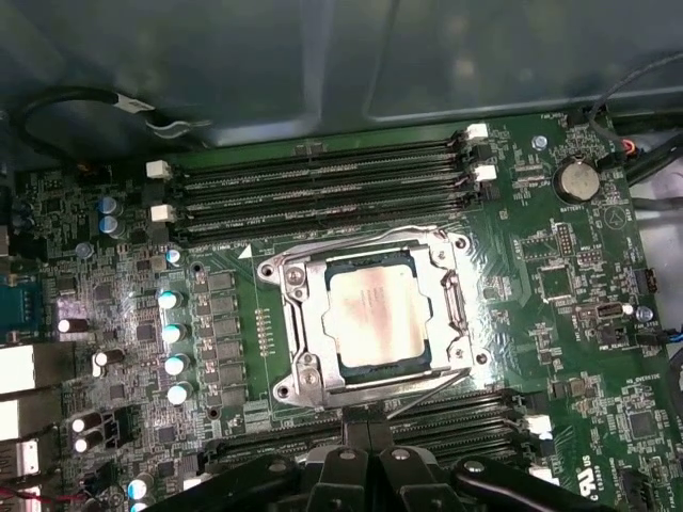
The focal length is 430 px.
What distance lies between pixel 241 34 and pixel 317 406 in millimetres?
150

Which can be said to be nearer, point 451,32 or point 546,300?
point 451,32

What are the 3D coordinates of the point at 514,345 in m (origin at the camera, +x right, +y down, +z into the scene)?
(0.084, 0.041, 0.203)

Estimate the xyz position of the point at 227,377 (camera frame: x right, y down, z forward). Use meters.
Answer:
(-0.049, 0.051, 0.184)

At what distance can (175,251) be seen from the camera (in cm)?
18.9

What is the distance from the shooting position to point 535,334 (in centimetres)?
20.5

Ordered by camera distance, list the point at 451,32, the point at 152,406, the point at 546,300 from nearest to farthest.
1. the point at 451,32
2. the point at 152,406
3. the point at 546,300

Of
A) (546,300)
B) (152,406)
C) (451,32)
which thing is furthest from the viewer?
(546,300)

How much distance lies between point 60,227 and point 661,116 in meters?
0.326

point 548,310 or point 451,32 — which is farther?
point 548,310

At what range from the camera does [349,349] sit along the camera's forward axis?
18.9cm

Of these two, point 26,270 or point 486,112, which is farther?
point 486,112

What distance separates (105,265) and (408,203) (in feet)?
0.475

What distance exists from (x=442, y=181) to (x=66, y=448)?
20.8 cm

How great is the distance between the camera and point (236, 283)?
197 mm

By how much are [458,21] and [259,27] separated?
0.066 m

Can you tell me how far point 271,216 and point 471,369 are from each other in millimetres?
119

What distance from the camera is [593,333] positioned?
20.6 centimetres

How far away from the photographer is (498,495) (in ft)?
0.320

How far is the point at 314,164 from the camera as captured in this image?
0.203m

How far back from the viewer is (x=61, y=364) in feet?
0.588

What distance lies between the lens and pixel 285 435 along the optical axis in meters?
0.187

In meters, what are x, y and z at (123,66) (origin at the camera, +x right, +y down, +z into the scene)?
(-0.073, -0.066, 0.142)
